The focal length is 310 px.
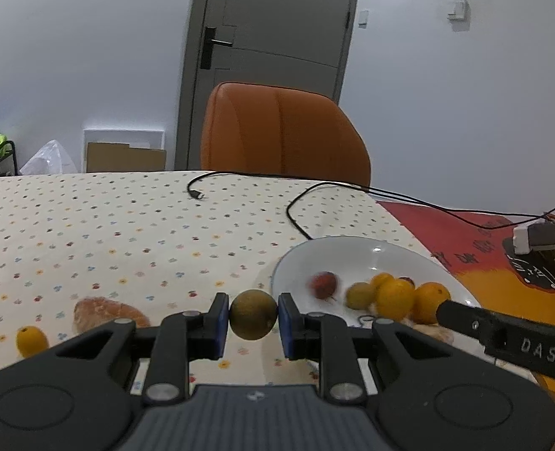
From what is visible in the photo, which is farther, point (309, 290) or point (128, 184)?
point (128, 184)

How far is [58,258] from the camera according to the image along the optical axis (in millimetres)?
260

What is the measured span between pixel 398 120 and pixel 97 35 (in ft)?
5.060

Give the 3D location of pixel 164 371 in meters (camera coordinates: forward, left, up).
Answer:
(0.066, 0.027, -0.035)

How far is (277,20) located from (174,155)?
3.097 ft

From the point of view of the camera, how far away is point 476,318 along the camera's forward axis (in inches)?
5.48

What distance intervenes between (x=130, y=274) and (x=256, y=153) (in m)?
0.452

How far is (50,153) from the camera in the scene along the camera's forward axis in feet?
4.079

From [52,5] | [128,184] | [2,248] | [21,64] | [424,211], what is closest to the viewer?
[2,248]

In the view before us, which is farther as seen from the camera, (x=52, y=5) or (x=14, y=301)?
(x=52, y=5)

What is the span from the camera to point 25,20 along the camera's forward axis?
0.991 m

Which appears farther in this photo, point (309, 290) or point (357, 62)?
point (357, 62)

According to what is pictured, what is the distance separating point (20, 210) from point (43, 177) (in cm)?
12.2

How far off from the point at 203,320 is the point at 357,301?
7.56 inches

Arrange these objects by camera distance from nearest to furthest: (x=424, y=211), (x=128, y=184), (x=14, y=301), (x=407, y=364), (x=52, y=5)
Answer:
(x=407, y=364), (x=14, y=301), (x=128, y=184), (x=424, y=211), (x=52, y=5)

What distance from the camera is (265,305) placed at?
0.453 feet

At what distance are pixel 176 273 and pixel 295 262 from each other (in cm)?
11.3

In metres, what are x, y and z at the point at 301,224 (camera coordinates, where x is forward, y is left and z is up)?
(0.416, -0.032, 0.001)

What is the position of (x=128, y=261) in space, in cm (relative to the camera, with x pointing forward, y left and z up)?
(28.5, 14.8, -3.6)

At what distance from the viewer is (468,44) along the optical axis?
801 millimetres

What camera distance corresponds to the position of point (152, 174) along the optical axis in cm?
48.0

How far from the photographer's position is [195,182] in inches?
18.96

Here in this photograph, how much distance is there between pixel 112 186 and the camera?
0.422m
